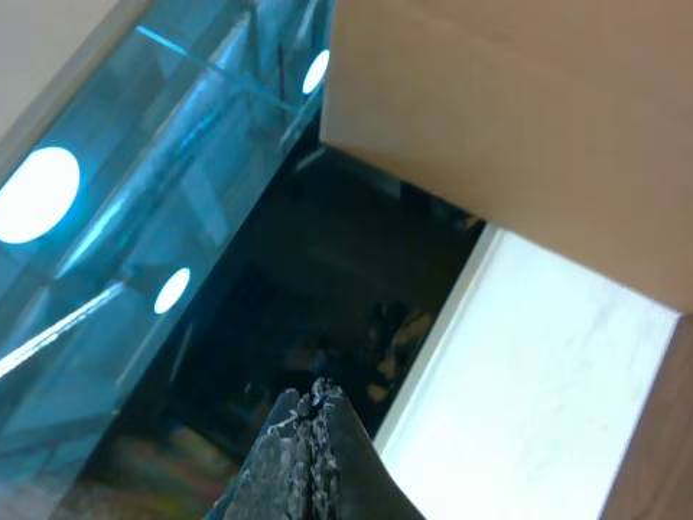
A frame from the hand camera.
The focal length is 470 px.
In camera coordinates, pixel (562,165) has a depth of seventy-two centimetres.
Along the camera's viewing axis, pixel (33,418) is two hundred seventy-four centimetres out.
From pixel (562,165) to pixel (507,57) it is twenty-one centimetres.
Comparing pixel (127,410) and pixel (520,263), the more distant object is pixel (127,410).
